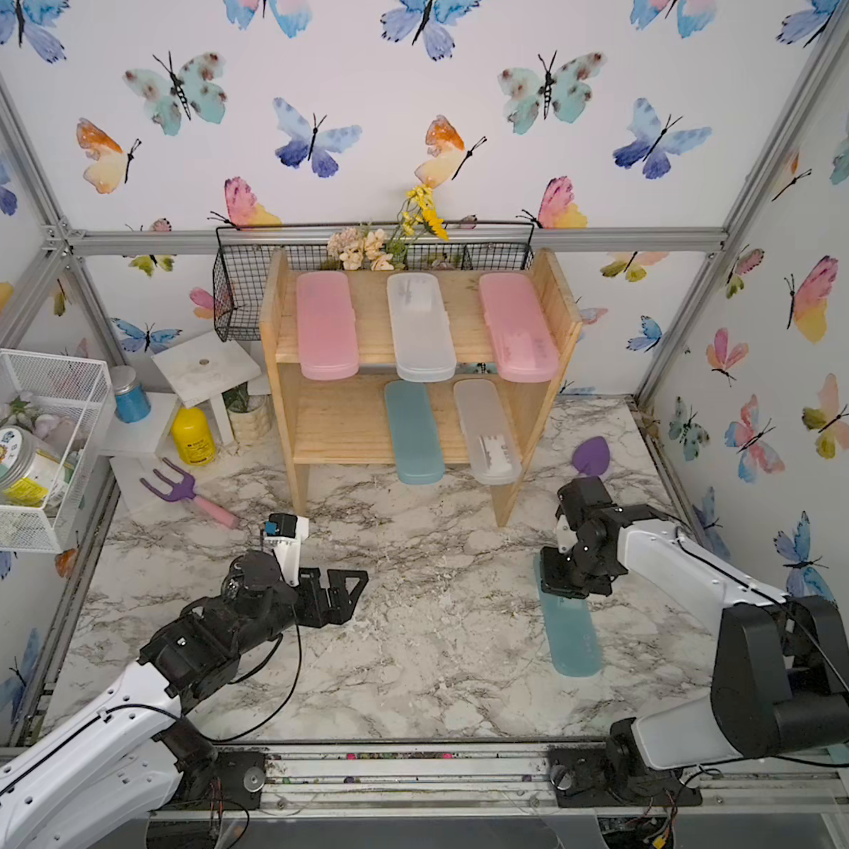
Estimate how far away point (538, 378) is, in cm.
65.6
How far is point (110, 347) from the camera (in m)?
1.122
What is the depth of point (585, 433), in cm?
118.8
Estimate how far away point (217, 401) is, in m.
1.054
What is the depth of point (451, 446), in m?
0.873
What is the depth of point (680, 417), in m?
1.147
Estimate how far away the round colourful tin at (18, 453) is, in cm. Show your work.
Real size ≈ 6.8 cm
Endpoints: (18, 426), (18, 480)
Size in pixels = 480 - 426 = 54 px
Focal length ≈ 530 px
Distance from the camera = focal length · real size / size in pixels = 530 · 6.8 / 54 = 66.7 cm
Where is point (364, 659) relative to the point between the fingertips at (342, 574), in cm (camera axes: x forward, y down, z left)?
9.9, 16.0, -3.2
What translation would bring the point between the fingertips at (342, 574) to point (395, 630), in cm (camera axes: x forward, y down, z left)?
12.7, 12.4, -8.4
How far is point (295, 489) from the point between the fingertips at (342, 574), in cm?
21.3
